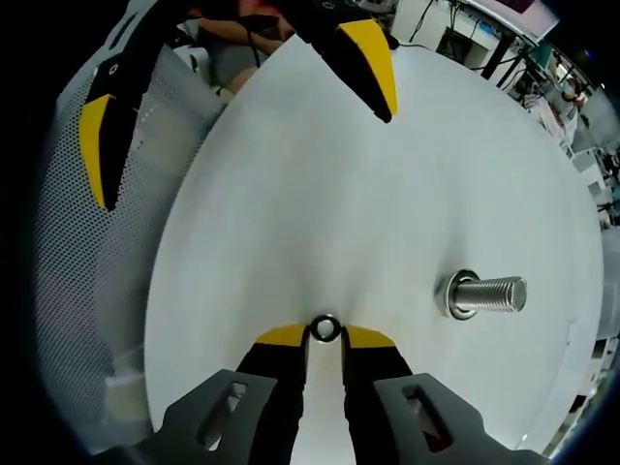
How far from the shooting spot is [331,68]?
72 millimetres

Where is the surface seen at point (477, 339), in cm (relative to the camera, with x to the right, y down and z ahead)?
(13.2, 8.4, 11.5)

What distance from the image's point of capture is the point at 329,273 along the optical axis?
129mm

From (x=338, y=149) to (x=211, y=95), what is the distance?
0.15 meters

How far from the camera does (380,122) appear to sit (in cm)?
15.9

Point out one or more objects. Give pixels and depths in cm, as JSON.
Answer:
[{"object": "small steel washer", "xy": [325, 326], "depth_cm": 12.1}, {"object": "bolt", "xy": [484, 292], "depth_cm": 8.1}]

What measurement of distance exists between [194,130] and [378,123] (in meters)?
0.17

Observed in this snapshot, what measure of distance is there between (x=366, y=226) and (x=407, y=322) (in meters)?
0.07

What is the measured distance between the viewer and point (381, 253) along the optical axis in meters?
0.13

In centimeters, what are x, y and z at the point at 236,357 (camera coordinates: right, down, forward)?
(-5.5, 8.2, 11.6)

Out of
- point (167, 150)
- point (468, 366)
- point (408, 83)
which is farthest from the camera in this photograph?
point (408, 83)

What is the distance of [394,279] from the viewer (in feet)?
0.42

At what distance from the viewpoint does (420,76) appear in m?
0.18

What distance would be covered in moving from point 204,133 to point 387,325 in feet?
0.74

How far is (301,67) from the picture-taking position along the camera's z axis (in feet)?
0.60

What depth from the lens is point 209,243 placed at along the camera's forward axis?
5.29 inches

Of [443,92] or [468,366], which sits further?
[443,92]

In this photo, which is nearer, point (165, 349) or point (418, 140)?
point (165, 349)
